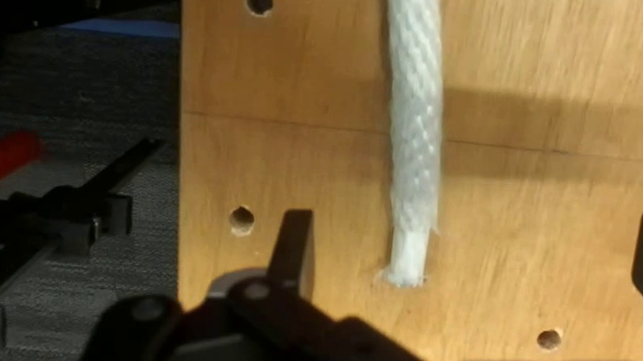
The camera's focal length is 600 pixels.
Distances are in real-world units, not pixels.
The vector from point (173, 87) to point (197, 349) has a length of 93.1 centimetres.
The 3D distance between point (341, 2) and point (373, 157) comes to 5.6 centimetres.
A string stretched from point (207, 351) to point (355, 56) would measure 12.3 centimetres.
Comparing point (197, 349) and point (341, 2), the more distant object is point (341, 2).
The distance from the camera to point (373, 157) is 21.9 centimetres.
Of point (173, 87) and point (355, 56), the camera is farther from point (173, 87).
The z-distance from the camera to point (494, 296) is 23.6 centimetres.
